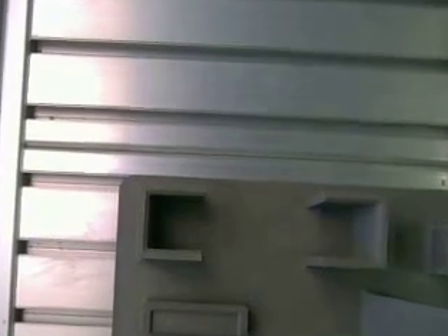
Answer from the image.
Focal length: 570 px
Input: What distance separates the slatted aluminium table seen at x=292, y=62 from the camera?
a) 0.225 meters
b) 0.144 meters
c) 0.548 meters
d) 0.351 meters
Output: d)
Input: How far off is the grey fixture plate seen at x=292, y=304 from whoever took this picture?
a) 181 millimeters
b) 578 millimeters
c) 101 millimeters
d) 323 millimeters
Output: d)
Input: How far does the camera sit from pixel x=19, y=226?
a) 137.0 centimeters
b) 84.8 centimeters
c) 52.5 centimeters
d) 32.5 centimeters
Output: d)
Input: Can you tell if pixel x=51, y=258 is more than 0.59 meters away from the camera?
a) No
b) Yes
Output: a)
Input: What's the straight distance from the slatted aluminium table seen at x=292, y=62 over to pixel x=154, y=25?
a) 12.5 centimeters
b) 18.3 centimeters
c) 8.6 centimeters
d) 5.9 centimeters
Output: c)
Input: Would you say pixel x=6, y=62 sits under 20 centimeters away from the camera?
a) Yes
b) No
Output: b)
